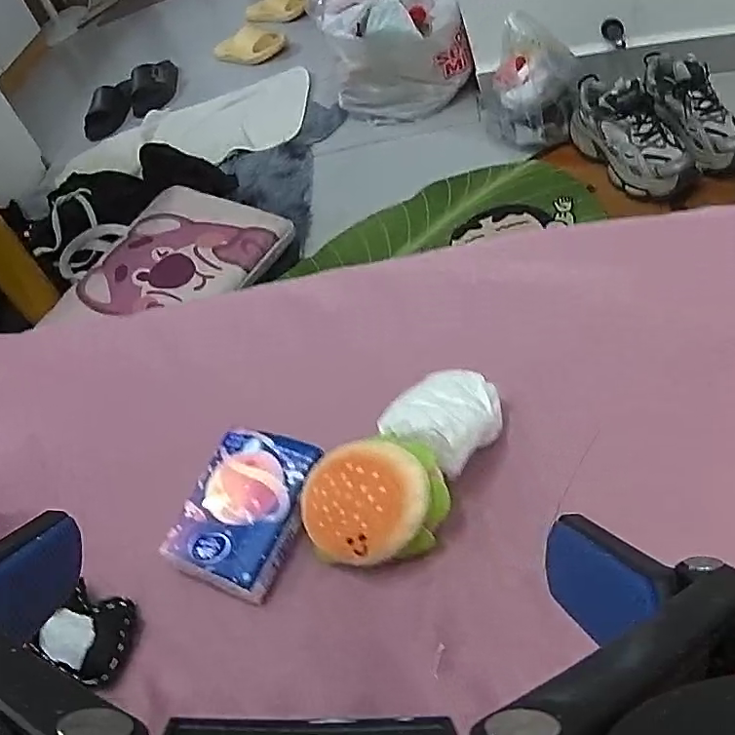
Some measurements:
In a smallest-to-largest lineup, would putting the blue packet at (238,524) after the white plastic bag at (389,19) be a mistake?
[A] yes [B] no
[A]

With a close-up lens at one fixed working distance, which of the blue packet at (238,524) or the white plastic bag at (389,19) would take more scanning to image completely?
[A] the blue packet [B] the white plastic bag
[B]

